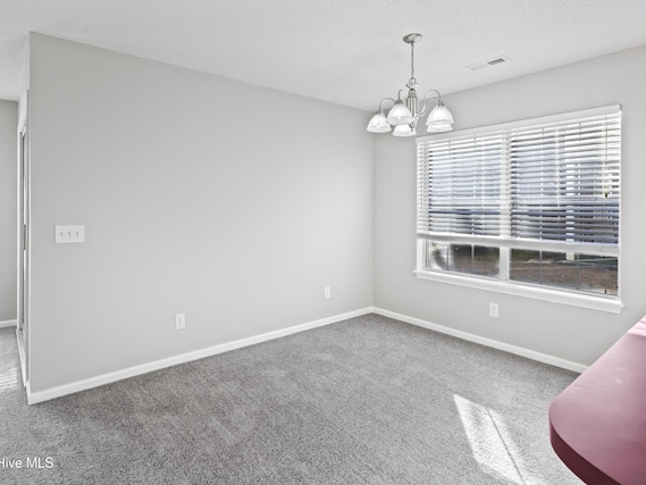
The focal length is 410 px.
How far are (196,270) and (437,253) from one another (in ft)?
8.58

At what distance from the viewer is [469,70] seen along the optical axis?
3531mm

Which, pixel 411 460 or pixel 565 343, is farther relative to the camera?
pixel 565 343

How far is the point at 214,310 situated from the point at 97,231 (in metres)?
1.21

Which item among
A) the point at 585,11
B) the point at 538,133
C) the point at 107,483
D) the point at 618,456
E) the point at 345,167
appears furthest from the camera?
the point at 345,167

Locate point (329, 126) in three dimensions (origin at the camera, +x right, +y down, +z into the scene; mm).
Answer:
(74, -1302, 4577)

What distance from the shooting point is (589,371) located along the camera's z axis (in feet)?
3.40

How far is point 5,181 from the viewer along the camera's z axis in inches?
170

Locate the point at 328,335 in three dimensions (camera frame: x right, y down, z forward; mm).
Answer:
(58, 976, 4272)

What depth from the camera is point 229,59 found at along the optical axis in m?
3.27

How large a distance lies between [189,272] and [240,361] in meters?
0.90

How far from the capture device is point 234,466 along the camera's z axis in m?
2.14

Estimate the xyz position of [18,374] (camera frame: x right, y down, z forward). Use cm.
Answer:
(-247, 107, 324)

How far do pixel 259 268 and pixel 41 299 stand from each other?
1.82m

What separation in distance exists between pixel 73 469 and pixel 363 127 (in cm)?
422

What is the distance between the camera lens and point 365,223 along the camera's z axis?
5026mm

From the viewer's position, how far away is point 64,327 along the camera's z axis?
291cm

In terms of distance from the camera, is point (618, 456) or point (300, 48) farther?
point (300, 48)

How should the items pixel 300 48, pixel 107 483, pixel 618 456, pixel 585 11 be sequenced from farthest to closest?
pixel 300 48
pixel 585 11
pixel 107 483
pixel 618 456

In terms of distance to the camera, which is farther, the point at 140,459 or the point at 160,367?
the point at 160,367

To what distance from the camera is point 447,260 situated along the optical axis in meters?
4.51

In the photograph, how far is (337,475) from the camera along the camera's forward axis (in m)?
2.07

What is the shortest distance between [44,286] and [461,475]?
2894 mm
